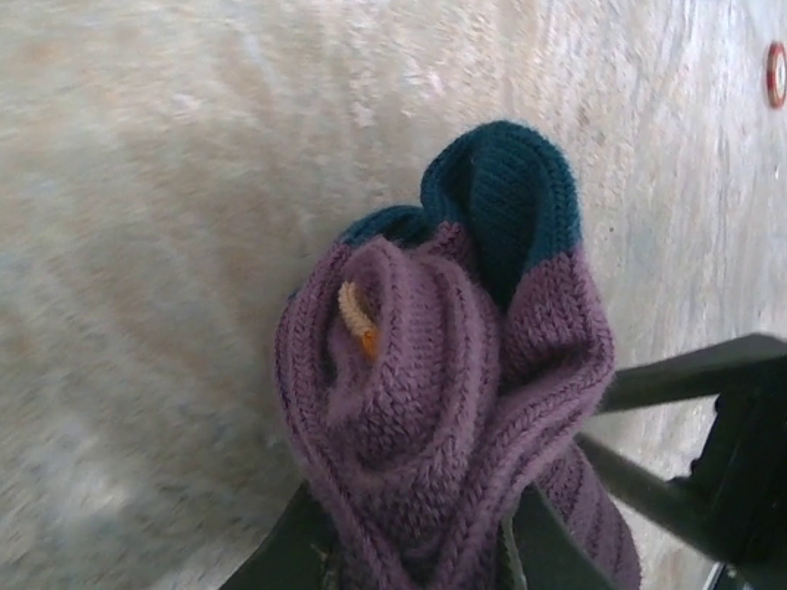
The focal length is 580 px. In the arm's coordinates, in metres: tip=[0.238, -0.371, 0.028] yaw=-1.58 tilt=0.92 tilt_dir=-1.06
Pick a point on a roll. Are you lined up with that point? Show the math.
Roll: at (438, 388)
Spot straight below the gripper: (329, 425)
Error right in the image ≈ -0.016 m, ignoring height (the point only appears right of the landing spot because of the viewpoint)
Error up in the image ≈ 0.019 m
Image right, in the arm's axes = (cos(yaw), sin(yaw)) = (cos(-1.58), sin(-1.58)) = (-0.009, -1.000)
Image up, in the arm's axes = (-sin(yaw), cos(yaw)) = (1.000, -0.009)
Move = error right × image right + error up × image up = -0.016 × (-0.009, -1.000) + 0.019 × (1.000, -0.009) = (0.019, 0.016) m
Goal = tip + move = (0.238, -0.371) + (0.019, 0.016) = (0.257, -0.355) m
Distance to move = √(0.019² + 0.016²) = 0.025 m
Lined up (within 0.02 m)? 0.025 ≥ 0.02, so no
